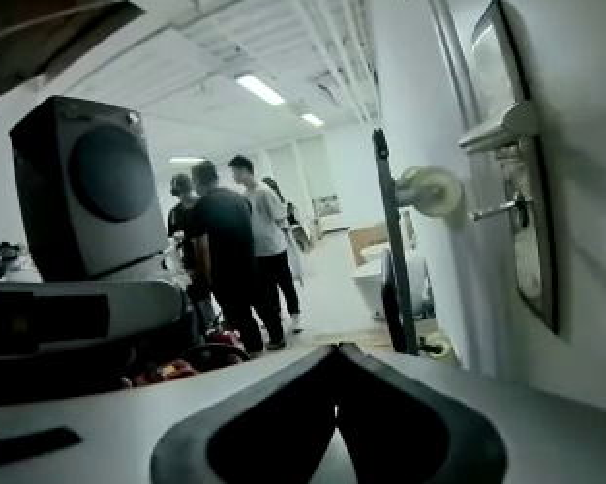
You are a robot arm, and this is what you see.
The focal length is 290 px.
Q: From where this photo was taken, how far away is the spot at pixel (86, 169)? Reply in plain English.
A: The spot at pixel (86, 169) has a depth from the camera of 115.5 cm.
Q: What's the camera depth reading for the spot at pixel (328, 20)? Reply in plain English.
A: The depth at the spot at pixel (328, 20) is 182.5 cm.
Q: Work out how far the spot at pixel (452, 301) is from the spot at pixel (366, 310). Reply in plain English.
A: Taking depth into account, the spot at pixel (452, 301) and the spot at pixel (366, 310) are 159.1 cm apart.
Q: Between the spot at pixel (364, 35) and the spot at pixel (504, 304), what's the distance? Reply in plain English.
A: The distance separating the spot at pixel (364, 35) and the spot at pixel (504, 304) is roughly 279.6 cm.
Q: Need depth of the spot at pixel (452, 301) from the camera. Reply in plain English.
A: The distance between the lens and the spot at pixel (452, 301) is 112.2 cm.
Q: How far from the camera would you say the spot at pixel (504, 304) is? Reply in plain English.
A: From the viewpoint of this photo, the spot at pixel (504, 304) is 40.7 cm away.
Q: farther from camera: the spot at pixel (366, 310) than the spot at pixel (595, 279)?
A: yes
